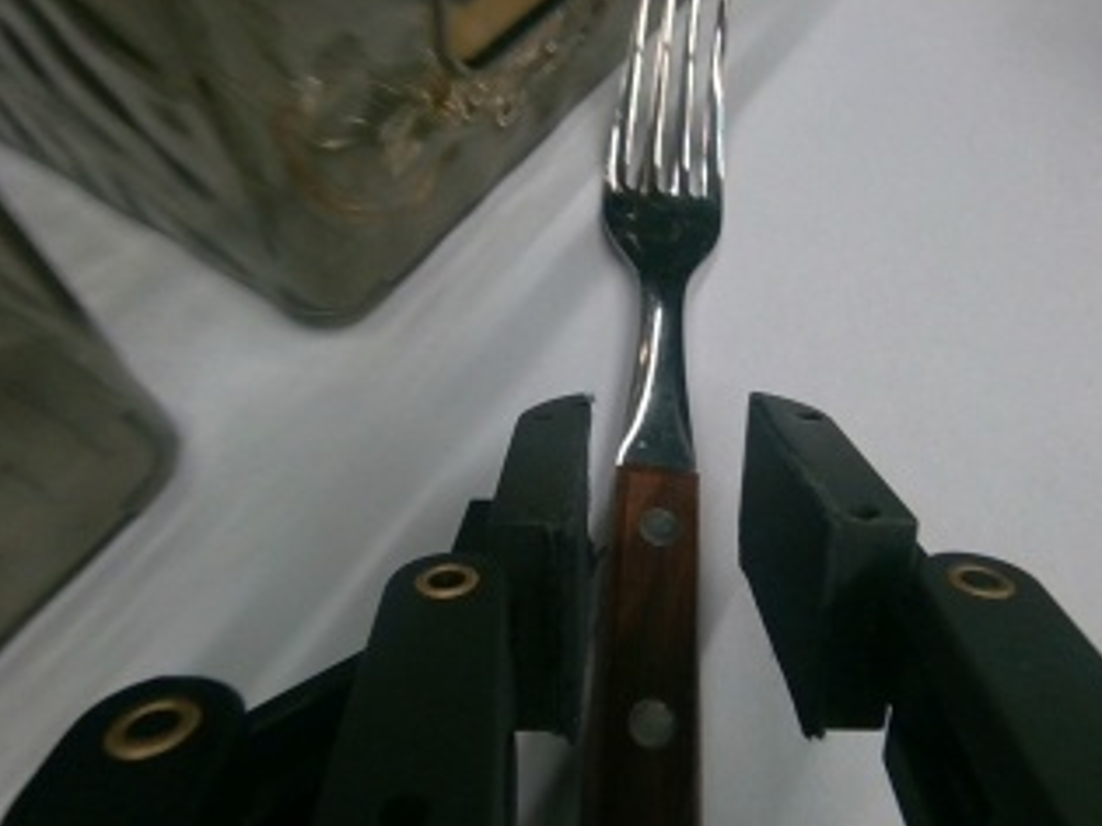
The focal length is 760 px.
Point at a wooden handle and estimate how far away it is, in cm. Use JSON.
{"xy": [641, 775], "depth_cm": 8.0}
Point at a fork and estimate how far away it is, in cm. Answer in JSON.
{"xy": [662, 169], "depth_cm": 15.5}
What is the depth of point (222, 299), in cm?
13.5
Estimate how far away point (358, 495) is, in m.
0.12
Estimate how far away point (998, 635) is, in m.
0.06
